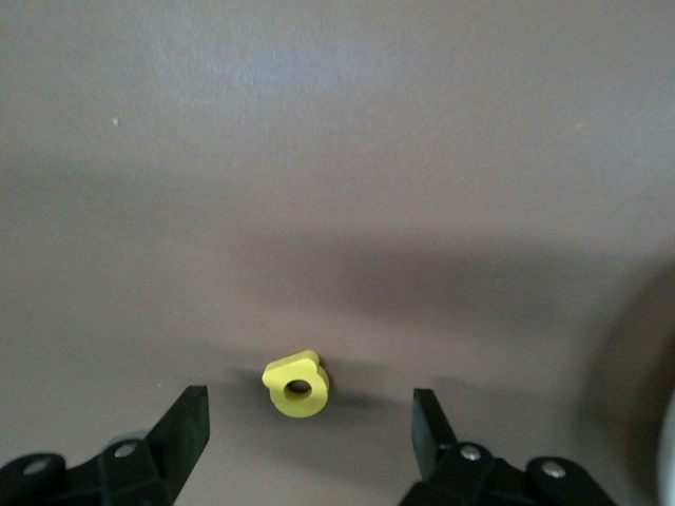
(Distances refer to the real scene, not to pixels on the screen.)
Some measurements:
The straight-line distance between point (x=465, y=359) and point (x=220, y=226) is 4.5 inches.
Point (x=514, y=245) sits 6.2 inches from the camera.
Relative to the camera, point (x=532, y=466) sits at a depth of 4.0 inches.
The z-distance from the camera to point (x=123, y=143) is 6.4 inches.
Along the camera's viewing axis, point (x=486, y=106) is 5.8 inches out.
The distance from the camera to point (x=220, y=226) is 6.5 inches.
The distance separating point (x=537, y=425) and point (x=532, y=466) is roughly 3.1 inches.
